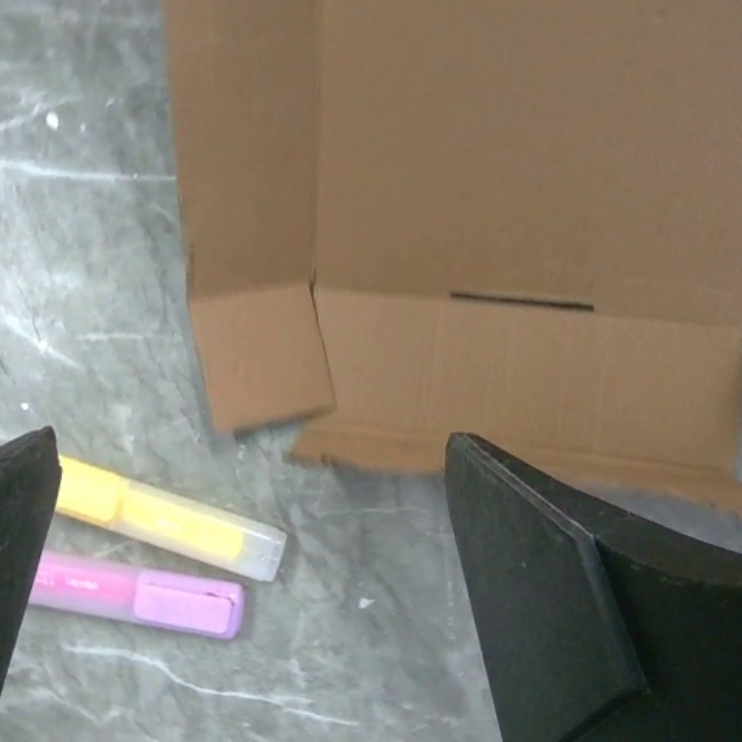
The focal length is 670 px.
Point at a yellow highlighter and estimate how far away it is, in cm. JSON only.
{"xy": [139, 510], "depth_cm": 28.8}
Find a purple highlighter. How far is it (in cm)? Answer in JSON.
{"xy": [102, 588], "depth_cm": 28.5}
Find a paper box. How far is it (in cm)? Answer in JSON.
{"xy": [526, 197], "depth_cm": 27.1}
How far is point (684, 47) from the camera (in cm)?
23.2
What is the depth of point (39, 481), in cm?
13.9
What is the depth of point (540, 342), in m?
0.294
